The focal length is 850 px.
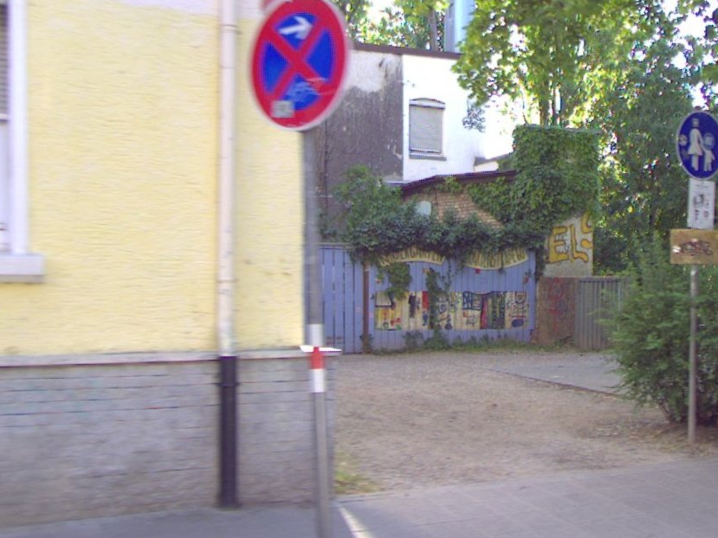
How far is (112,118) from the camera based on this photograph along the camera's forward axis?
212 inches

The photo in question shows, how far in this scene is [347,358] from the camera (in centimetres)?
1436

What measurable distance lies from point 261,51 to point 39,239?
2079 mm

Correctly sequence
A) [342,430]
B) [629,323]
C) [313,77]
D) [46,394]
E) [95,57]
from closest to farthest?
[313,77] < [46,394] < [95,57] < [342,430] < [629,323]

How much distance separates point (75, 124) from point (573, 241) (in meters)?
15.8

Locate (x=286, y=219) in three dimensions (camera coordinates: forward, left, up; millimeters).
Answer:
(5796, 484, 323)

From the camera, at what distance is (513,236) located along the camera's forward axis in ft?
61.5

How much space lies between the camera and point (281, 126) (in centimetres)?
394

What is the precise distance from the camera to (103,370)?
5.14 m

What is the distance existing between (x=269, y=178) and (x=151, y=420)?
5.60ft

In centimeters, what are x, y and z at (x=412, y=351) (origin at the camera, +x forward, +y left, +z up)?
(1623, -104, -152)

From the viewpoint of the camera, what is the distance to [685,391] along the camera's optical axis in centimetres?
754

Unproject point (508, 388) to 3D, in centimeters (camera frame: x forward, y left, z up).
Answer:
(1100, -195, -151)

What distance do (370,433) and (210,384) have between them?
9.58 ft

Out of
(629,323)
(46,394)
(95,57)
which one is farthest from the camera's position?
(629,323)

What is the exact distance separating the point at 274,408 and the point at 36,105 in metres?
2.29

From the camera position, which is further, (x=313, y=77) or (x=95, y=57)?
(x=95, y=57)

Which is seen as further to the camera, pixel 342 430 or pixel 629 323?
pixel 629 323

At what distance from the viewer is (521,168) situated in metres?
19.2

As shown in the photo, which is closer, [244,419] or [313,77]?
[313,77]

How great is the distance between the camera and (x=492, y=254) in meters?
18.7

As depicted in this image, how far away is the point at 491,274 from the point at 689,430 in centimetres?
1110

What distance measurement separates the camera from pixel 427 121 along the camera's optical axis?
2467 centimetres
